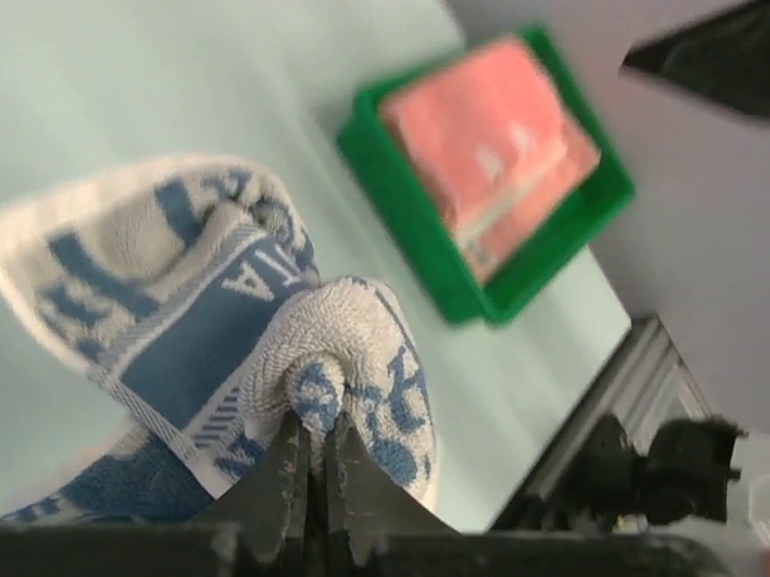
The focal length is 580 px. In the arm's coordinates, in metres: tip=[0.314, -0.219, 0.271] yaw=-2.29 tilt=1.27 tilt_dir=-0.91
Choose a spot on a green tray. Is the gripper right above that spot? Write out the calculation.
Green tray: at (385, 175)
Going straight down, the gripper lands at: (317, 424)
Offset right in the image ≈ 0.201 m
Offset up in the image ≈ 0.290 m
Image right, in the arm's axes = (cos(yaw), sin(yaw)) = (cos(-2.29), sin(-2.29)) = (-0.659, -0.752)
Image up, in the arm's axes = (-sin(yaw), cos(yaw)) = (0.752, -0.659)
Move = offset right · image right + offset up · image up = 0.201 · (-0.659, -0.752) + 0.290 · (0.752, -0.659) = (0.086, -0.342) m
Goal = tip + move = (0.314, -0.219) + (0.086, -0.342) = (0.400, -0.561) m
Length of the move = √(0.086² + (-0.342)²) = 0.353 m
Lined up (within 0.02 m)? 0.353 ≥ 0.02, so no
